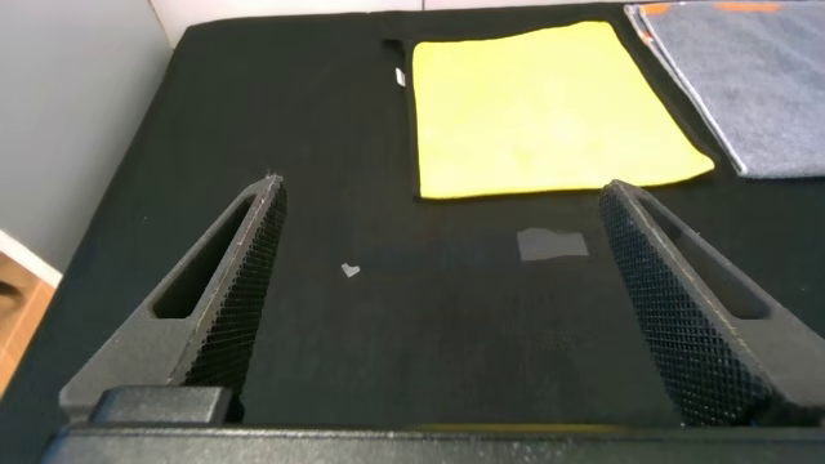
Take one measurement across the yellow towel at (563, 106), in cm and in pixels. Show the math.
True size ≈ 28.2 cm
Opposite edges: (416, 116), (659, 101)
Size in pixels = √((659 - 416)² + (116 - 101)²) = 243 px
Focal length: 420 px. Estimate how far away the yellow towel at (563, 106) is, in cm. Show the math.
Distance from the camera = focal length · true size / size in pixels = 420 · 28.2 / 243 = 48.7 cm
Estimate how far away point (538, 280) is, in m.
0.340
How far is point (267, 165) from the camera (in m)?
0.449
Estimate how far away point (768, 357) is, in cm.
6.7
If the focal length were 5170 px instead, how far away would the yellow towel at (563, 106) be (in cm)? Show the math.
Distance from the camera = focal length · true size / size in pixels = 5170 · 28.2 / 243 = 600.0 cm
